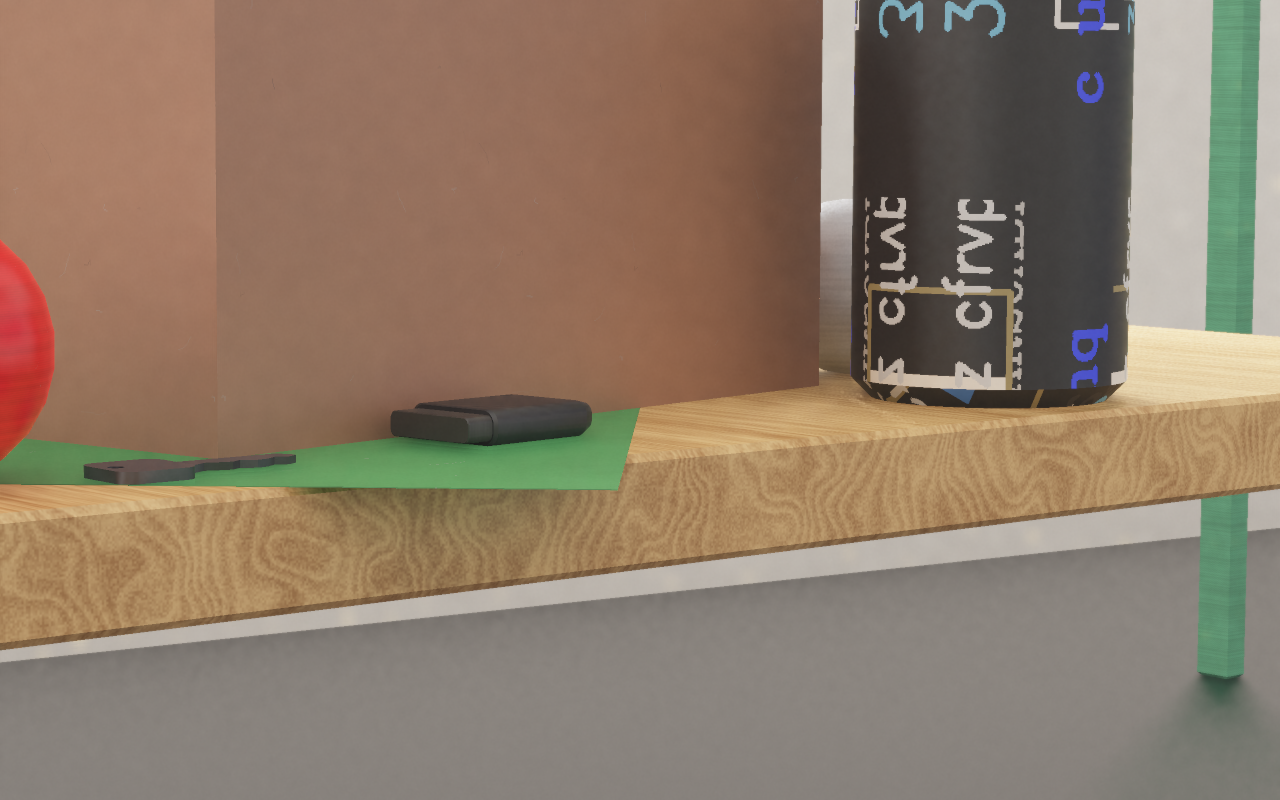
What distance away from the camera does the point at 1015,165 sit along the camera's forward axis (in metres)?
0.90

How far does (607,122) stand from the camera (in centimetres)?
88.2

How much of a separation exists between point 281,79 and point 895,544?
4227 millimetres

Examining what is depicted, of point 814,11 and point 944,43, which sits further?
point 814,11

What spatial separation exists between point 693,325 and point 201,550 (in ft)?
0.83

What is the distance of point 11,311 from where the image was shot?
69.3 centimetres

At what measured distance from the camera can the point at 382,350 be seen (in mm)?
814

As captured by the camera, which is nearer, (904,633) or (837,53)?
(904,633)

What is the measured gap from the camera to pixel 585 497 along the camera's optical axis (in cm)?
77.6

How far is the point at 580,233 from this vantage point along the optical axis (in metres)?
0.88

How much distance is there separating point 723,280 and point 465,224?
11.9cm

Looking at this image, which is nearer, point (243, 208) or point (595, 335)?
point (243, 208)

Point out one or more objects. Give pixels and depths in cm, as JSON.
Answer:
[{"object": "plug", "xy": [493, 420], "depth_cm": 79.8}]

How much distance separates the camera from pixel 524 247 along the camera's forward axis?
85.7 cm

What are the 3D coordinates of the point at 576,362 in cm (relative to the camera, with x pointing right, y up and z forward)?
(-1.8, 1.1, 87.8)

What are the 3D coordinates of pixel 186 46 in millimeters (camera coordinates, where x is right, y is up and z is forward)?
(-111, 87, 766)

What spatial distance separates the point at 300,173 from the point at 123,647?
11.469 feet

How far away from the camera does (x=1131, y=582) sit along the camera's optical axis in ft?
15.87
